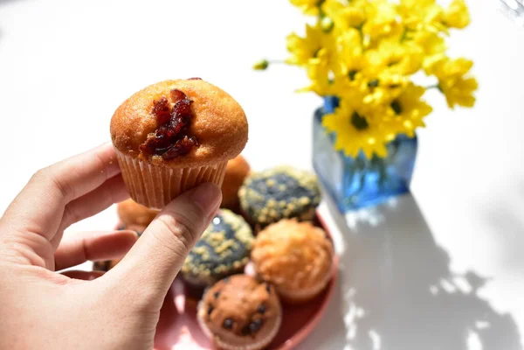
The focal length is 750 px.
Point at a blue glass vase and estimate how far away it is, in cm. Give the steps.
Location: (360, 168)
Endpoints: (313, 149), (409, 186)
Size in the image = √((409 − 313)² + (186 − 149)²) = 103 px
Actual size ≈ 6.9 cm
Distance from the camera = focal length × actual size ÷ size in the image = 750 × 6.9 ÷ 103 = 50.2 cm
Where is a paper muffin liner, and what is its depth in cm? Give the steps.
Location: (164, 179)
Endpoints: (124, 180), (223, 178)
Size in the image = √((223 − 124)² + (180 − 178)²) = 99 px
Actual size ≈ 4.8 cm
Distance from the camera = focal length × actual size ÷ size in the image = 750 × 4.8 ÷ 99 = 36.4 cm
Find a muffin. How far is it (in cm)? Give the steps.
Location: (176, 139)
Endpoints: (122, 171), (236, 102)
Size in the image = √((236 − 122)² + (171 − 102)²) = 133 px
Actual size ≈ 6.1 cm
Distance from the camera = focal length × actual size ÷ size in the image = 750 × 6.1 ÷ 133 = 34.4 cm
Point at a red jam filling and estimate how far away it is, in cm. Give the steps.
Location: (171, 128)
Endpoints: (164, 158), (179, 90)
Size in the image = √((179 − 164)² + (158 − 90)²) = 70 px
Actual size ≈ 3.1 cm
Distance from the camera = focal length × actual size ÷ size in the image = 750 × 3.1 ÷ 70 = 33.2 cm
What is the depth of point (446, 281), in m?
0.480
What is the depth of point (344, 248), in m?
0.499
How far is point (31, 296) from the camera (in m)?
0.316
